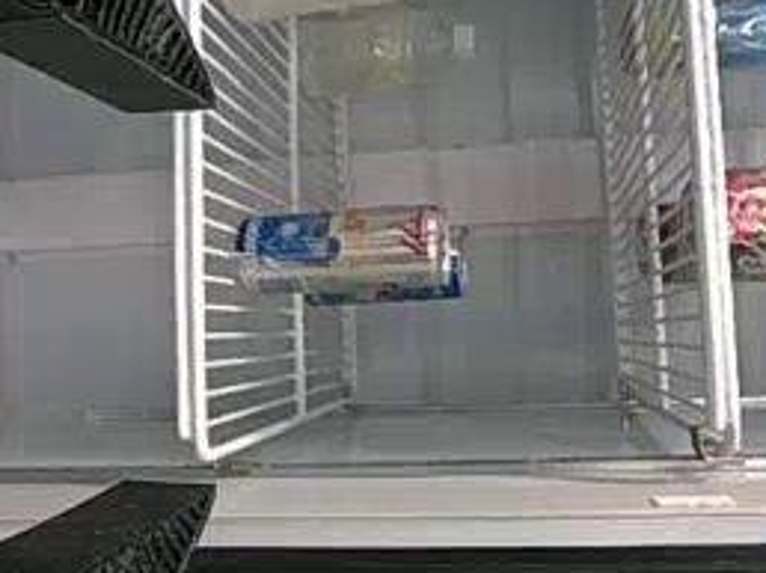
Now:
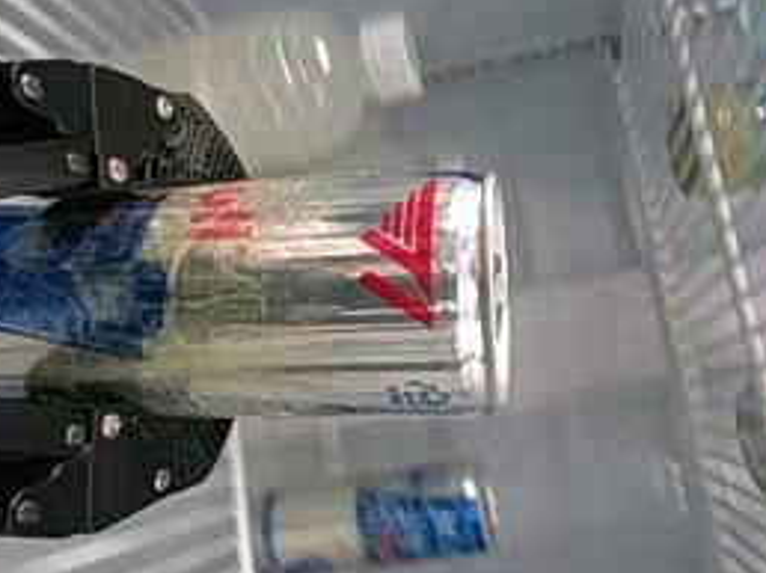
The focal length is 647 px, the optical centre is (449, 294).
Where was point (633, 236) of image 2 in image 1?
[592, 111]
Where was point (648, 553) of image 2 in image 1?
[567, 341]
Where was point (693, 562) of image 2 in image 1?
[598, 350]
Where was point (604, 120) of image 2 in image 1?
[582, 17]
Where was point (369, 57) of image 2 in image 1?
out of view
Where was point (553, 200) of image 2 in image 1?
[535, 76]
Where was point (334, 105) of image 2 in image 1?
out of view
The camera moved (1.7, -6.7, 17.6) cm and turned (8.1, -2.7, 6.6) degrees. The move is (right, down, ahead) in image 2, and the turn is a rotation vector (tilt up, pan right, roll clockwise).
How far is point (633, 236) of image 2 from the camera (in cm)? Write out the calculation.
In image 1: (592, 111)
Lens distortion: small
With the camera's turn undone = (592, 111) rotated by (-8.1, 2.7, -6.6) degrees = (603, 189)
Parallax in y = 189 - 236 = -47 px
Pixels from centre = 189 - 294 = -105 px
Depth = (focal length * move down - pixels from centre * move ahead) / parallax = (647 * (-6.7) - (-105) * 17.6) / (-47) = (-4334.9 - (-1848)) / (-47) = -2486.9 / (-47) = 52.9 cm
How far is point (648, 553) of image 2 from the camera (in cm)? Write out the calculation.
In image 1: (567, 341)
Lens distortion: small
With the camera's turn undone = (567, 341) rotated by (-8.1, 2.7, -6.6) degrees = (612, 419)
Parallax in y = 419 - 553 = -134 px
Pixels from centre = 419 - 294 = 125 px
Depth = (focal length * move down - pixels from centre * move ahead) / parallax = (647 * (-6.7) - 125 * 17.6) / (-134) = (-4334.9 - 2200) / (-134) = -6534.9 / (-134) = 48.8 cm
